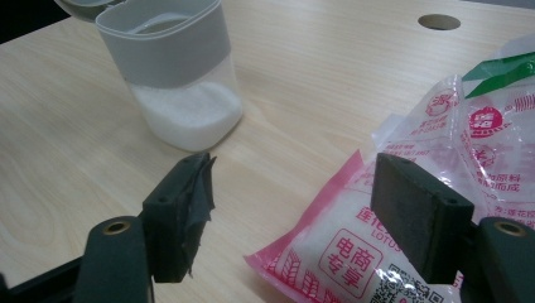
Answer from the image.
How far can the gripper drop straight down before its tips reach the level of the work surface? ~0.080 metres.
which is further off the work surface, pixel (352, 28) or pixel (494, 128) Pixel (494, 128).
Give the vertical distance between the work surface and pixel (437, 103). ~0.052 metres.
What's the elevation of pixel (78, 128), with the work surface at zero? ~0.000 metres.
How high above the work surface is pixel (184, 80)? ~0.070 metres.
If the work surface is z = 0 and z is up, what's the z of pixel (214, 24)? ~0.095 metres.
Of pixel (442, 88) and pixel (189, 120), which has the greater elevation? Pixel (442, 88).
